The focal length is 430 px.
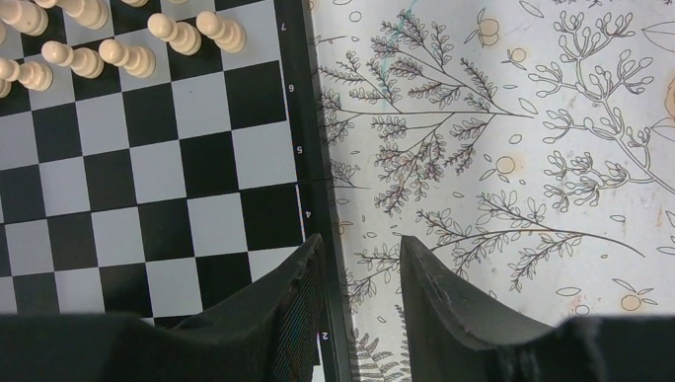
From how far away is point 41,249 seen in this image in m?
0.27

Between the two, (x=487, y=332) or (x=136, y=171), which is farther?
(x=136, y=171)

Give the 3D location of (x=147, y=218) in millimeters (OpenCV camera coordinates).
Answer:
(-106, 15, 245)

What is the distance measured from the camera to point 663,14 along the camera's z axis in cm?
18.9

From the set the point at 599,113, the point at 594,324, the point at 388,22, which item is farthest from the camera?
the point at 388,22

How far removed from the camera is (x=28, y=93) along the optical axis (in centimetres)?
26.4

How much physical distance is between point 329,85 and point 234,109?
5.2 centimetres

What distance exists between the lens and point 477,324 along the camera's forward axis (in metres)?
0.07

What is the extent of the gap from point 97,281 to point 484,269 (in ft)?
0.72

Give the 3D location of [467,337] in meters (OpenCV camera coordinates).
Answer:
(0.019, 0.021, 0.061)

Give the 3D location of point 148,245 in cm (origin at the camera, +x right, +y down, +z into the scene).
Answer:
(-10.6, 3.0, 24.6)

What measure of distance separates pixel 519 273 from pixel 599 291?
0.04 m

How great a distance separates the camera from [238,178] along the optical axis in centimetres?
23.0

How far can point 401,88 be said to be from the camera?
0.22 meters

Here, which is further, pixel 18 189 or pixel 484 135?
pixel 18 189

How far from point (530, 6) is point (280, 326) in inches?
7.96

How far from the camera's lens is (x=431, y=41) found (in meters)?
0.22

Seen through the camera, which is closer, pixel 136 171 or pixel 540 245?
pixel 540 245

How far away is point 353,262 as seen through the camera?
9.16 inches

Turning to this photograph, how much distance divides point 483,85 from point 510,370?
7.49 inches

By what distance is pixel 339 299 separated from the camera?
0.22 metres

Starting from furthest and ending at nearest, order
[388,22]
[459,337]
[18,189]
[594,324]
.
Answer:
1. [18,189]
2. [388,22]
3. [459,337]
4. [594,324]

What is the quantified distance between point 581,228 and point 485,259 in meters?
0.05
